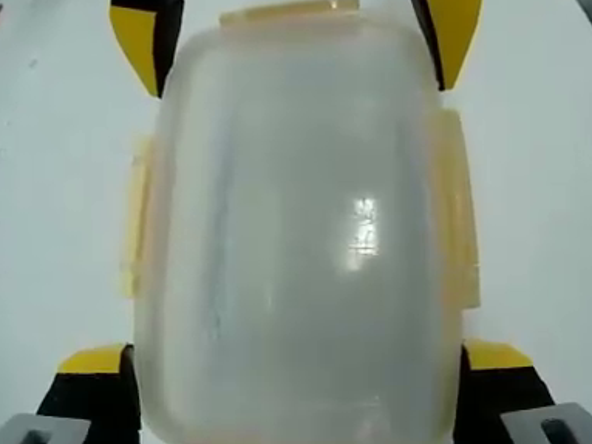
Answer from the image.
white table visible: Yes
